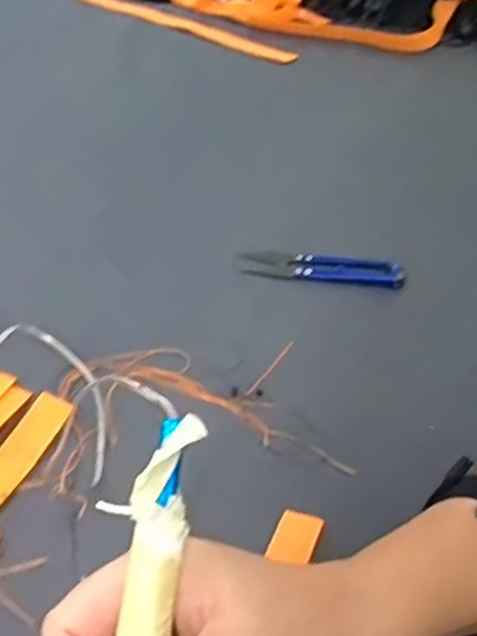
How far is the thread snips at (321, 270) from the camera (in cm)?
51.1
